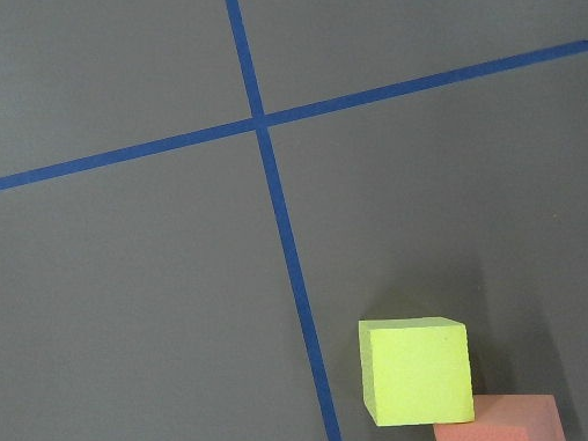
> I want to know how far the point at (500, 26) is from the camera. I need it in millimeters. Digits only.
433
> distance from camera to the point at (365, 205) (millimeters)? Digits only.
420
> the camera and the point at (380, 166) less than 200mm apart? (yes/no)
No
> Are the camera and the point at (191, 328) separated by more than 220mm? (yes/no)
Yes
> does the point at (292, 289) exceed 200mm in distance from the camera
(yes/no)
Yes
> What's the 3D distance the point at (546, 57) to the point at (365, 205) (millimeters)? Digits only.
188
> Order the point at (546, 57) and the point at (391, 391) by distance to the camera: which is closest?
point at (391, 391)
